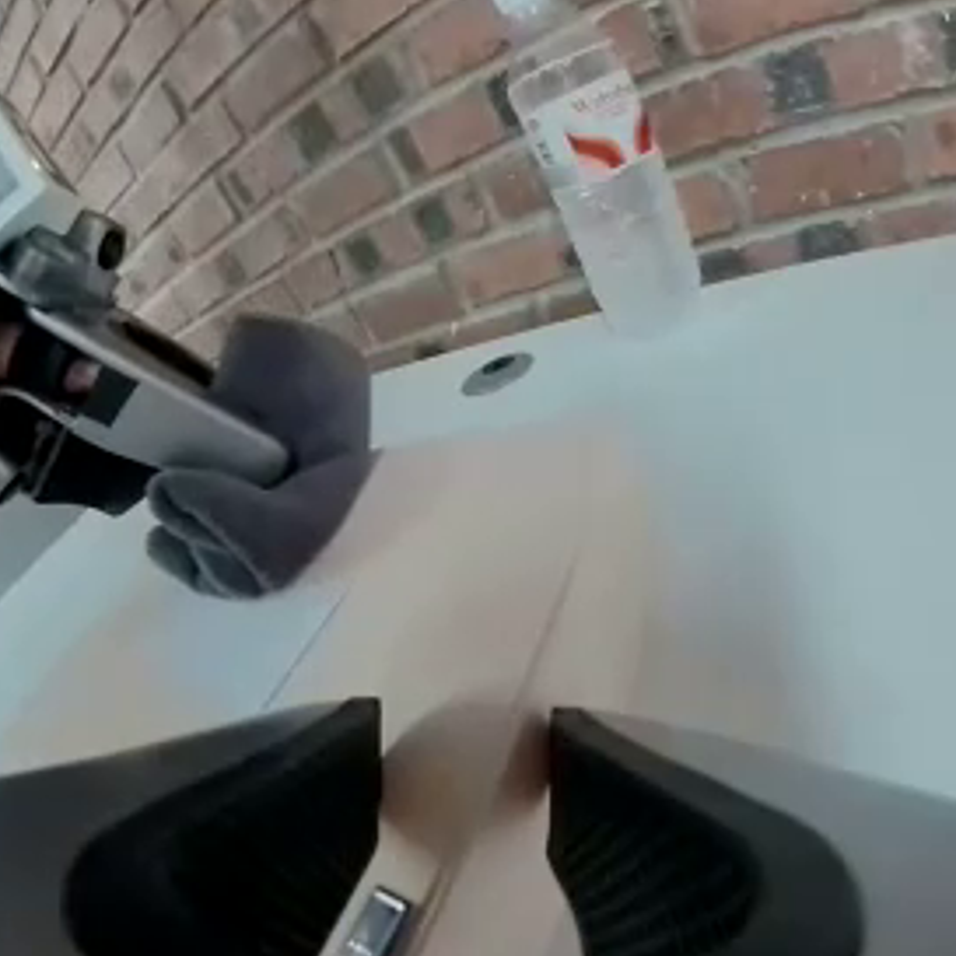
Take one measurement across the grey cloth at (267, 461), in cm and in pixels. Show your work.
Real span ≈ 11.0 cm
Edge pixels: (202, 588), (333, 337)
Apparent span = sqrt((333 - 202)^2 + (588 - 337)^2) = 283 px
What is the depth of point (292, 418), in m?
0.200
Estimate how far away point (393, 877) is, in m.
0.089
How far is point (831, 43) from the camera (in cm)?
23.8
